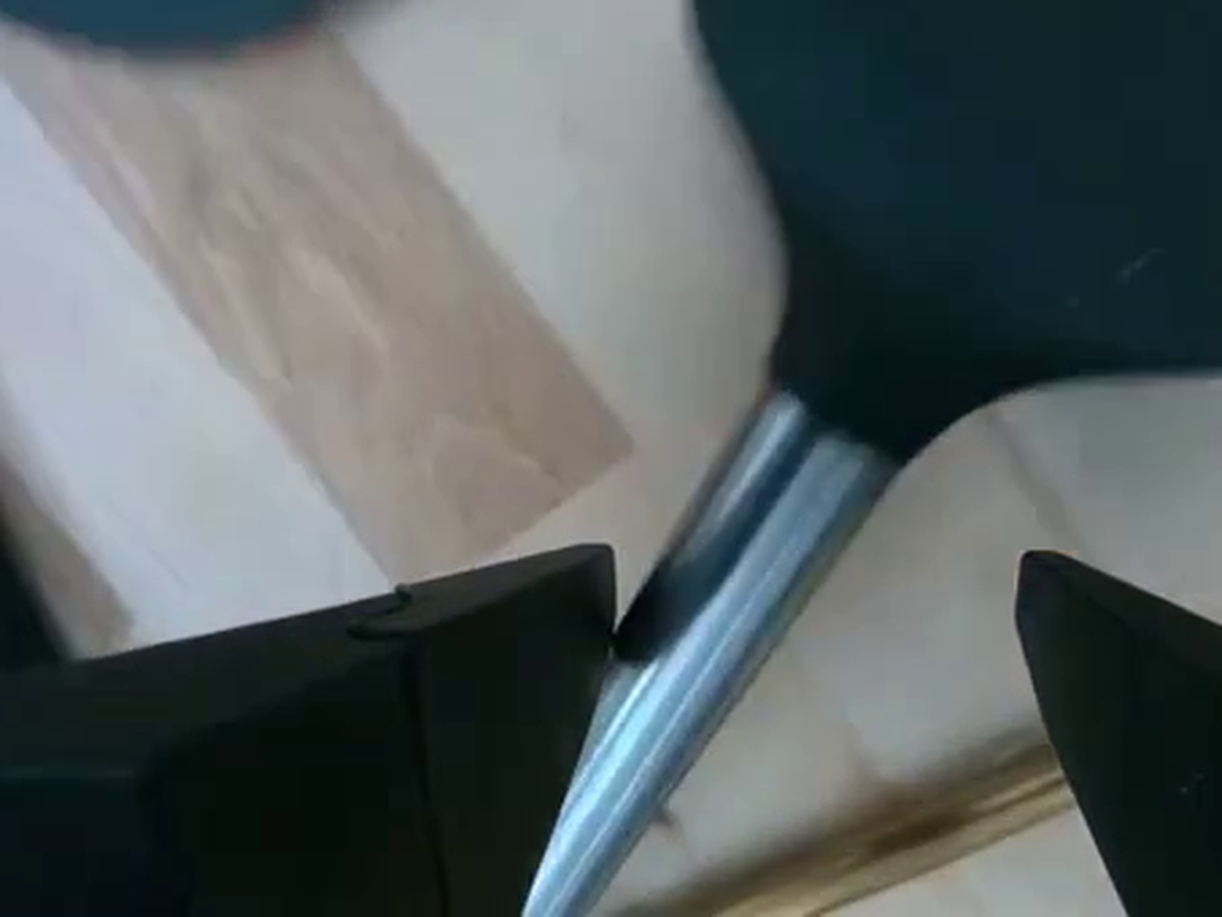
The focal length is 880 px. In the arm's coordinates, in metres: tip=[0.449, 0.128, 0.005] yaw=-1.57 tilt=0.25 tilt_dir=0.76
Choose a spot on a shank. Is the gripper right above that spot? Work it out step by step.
Shank: pixel (721, 594)
Spot straight below the gripper: (821, 584)
Offset right in the image ≈ -0.011 m
Offset up in the image ≈ 0.001 m
Image right, in the arm's axes = (cos(yaw), sin(yaw)) = (cos(-1.57), sin(-1.57)) = (0.001, -1.000)
Image up, in the arm's axes = (-sin(yaw), cos(yaw)) = (1.000, 0.001)
Move = offset right * image right + offset up * image up = -0.011 * (0.001, -1.000) + 0.001 * (1.000, 0.001) = (0.001, 0.011) m
Goal = tip + move = (0.449, 0.128) + (0.001, 0.011) = (0.450, 0.139) m
Distance to move = sqrt(0.001^2 + 0.011^2) = 0.011 m
Lined up (within 0.02 m)? 0.011 < 0.02, so yes
